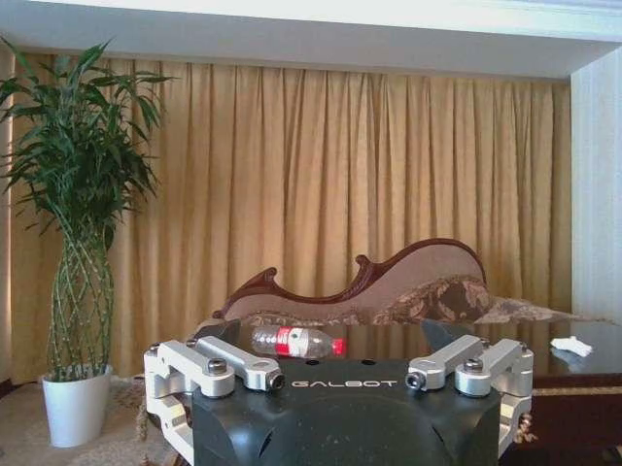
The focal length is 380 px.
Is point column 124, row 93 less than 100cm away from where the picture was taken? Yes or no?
No.
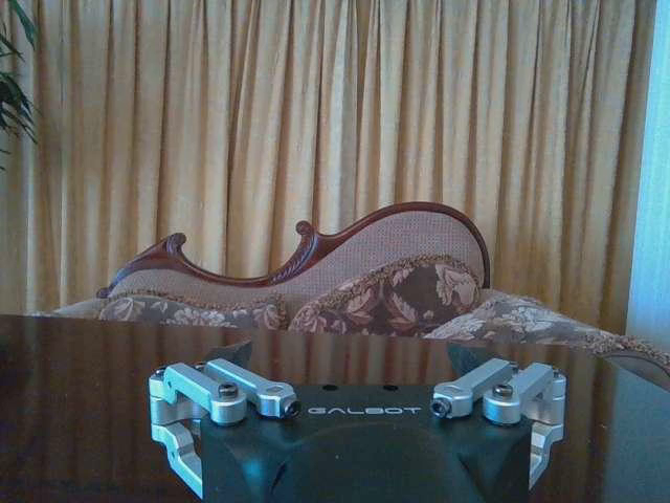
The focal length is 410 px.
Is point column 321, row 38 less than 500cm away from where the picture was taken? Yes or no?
Yes.
